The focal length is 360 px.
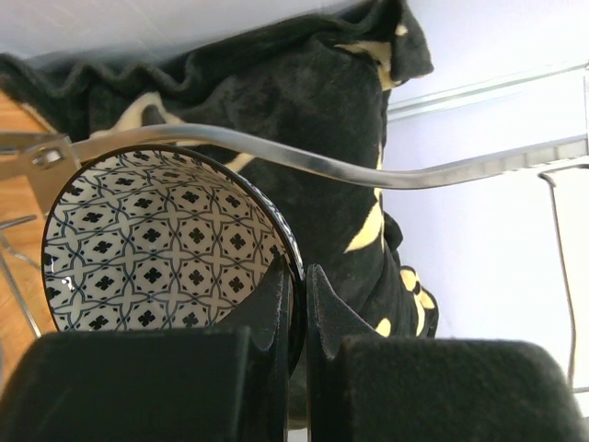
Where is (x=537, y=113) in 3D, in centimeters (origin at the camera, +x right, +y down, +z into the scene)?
(46.7, -21.8, 70.1)

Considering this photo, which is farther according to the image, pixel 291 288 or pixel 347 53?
pixel 347 53

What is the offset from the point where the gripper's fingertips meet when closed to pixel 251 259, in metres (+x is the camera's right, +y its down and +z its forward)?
(-0.021, -0.003, 0.009)

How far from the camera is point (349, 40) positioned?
0.335 meters

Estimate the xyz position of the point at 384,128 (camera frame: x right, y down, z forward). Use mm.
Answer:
(112, -127, 477)

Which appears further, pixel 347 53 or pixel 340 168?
pixel 347 53

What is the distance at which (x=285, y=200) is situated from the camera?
0.311 m

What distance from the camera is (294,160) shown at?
0.188 metres

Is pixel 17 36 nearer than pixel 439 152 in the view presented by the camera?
Yes

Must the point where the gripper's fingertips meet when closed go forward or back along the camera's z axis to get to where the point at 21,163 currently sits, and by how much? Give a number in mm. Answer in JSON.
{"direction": "forward", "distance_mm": 34}

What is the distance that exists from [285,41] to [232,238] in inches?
9.77

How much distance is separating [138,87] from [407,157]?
0.551m

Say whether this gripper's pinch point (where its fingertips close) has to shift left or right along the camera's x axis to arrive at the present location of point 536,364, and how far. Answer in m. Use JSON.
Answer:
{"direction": "right", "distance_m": 0.022}

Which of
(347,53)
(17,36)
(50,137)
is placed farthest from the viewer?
(347,53)

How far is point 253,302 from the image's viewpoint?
0.097m

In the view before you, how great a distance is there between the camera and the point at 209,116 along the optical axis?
1.017ft

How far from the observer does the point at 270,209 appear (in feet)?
0.409

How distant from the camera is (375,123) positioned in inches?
14.75

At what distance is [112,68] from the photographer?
1.006 ft

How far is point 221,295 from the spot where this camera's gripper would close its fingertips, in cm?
4.1

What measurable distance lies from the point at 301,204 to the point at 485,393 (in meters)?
0.291

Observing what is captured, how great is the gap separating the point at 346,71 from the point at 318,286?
28.1 centimetres

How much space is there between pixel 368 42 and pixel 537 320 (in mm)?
689

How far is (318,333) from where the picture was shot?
0.076 meters

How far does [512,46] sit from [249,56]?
0.563 metres

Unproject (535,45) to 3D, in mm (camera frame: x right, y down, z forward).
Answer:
(432, -328, 652)

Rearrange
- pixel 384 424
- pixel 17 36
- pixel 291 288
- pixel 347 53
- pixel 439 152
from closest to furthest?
pixel 384 424 < pixel 291 288 < pixel 17 36 < pixel 347 53 < pixel 439 152
